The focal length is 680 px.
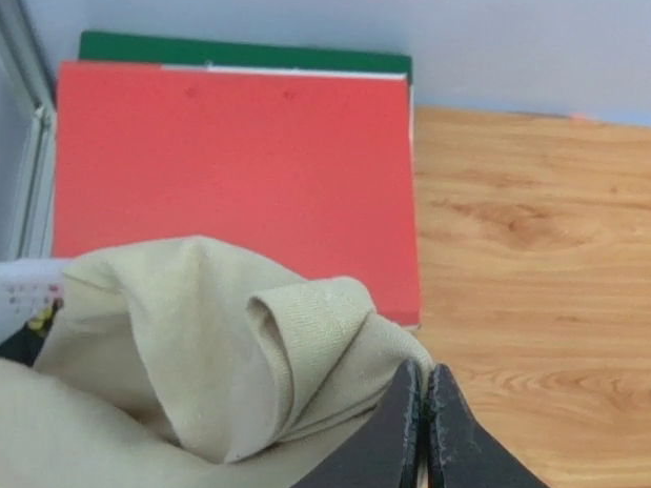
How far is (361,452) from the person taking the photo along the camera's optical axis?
0.091 m

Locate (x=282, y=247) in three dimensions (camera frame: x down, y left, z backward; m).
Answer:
(0.004, 0.036, -0.632)

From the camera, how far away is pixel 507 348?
653mm

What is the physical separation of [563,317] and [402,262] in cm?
18.5

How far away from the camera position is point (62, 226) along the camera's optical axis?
61.9cm

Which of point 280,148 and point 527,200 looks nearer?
point 280,148

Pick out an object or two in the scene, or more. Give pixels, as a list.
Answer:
- bunched cloth (188, 359)

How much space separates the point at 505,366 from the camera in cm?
64.4

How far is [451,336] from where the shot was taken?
65.4 cm

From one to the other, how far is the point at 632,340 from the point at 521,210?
183 millimetres

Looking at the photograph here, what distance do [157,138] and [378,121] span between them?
0.663ft

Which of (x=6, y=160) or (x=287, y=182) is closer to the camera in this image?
(x=287, y=182)

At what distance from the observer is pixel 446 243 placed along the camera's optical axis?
703 millimetres

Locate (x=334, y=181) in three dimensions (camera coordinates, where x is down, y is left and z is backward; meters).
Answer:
(-0.058, -0.012, -0.650)

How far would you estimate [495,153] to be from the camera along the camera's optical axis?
2.511 ft

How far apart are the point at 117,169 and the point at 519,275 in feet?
1.304

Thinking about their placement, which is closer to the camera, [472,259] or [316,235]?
[316,235]

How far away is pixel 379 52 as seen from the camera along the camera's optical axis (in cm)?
71.8
